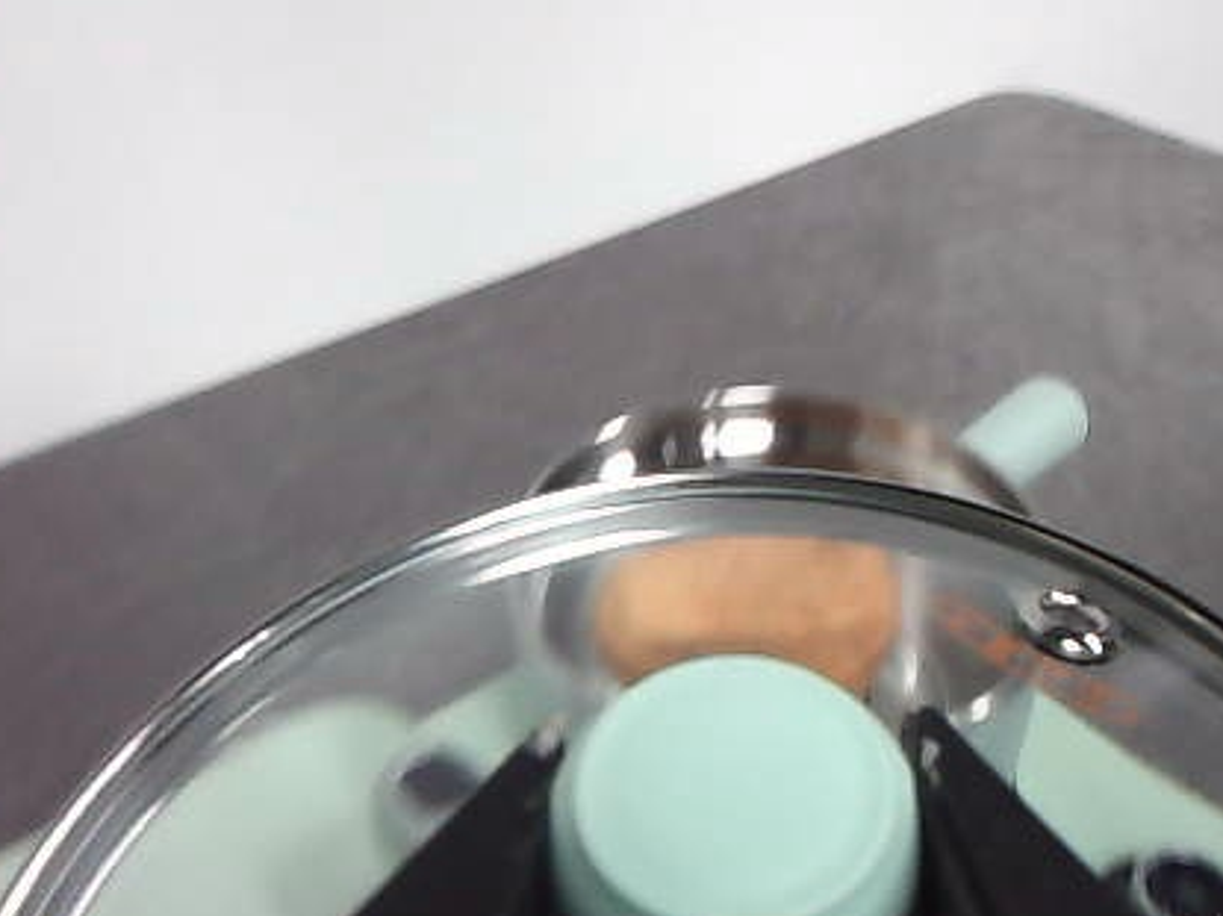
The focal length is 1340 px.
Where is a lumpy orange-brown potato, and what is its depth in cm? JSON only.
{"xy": [808, 602], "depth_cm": 18.7}
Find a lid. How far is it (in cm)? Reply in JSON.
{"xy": [1180, 764], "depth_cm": 16.8}
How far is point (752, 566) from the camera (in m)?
0.189
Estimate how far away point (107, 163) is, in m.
0.616
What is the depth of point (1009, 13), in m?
1.011
